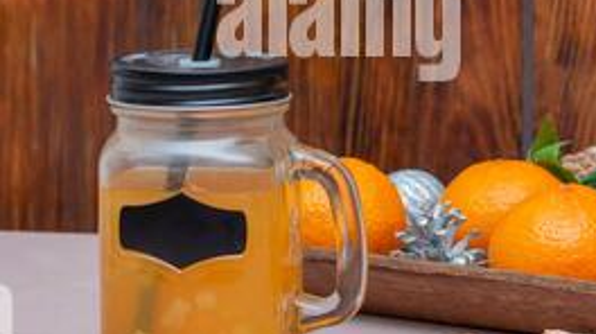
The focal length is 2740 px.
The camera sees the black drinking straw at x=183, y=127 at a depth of 112 cm.
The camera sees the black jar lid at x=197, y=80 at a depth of 112 cm.
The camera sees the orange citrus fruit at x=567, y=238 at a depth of 124 cm.
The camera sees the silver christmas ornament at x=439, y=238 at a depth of 129 cm.
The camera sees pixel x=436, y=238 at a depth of 129 cm.
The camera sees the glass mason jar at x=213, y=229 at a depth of 111 cm.
